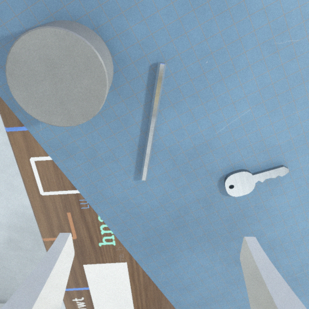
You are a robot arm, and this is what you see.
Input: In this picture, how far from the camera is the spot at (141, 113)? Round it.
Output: ~20 centimetres
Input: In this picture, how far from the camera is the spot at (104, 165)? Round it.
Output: ~22 centimetres
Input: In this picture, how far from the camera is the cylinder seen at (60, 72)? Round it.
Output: ~16 centimetres
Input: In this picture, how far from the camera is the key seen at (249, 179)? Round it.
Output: ~22 centimetres
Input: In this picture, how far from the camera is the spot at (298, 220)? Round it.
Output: ~25 centimetres
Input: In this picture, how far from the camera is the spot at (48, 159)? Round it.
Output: ~21 centimetres
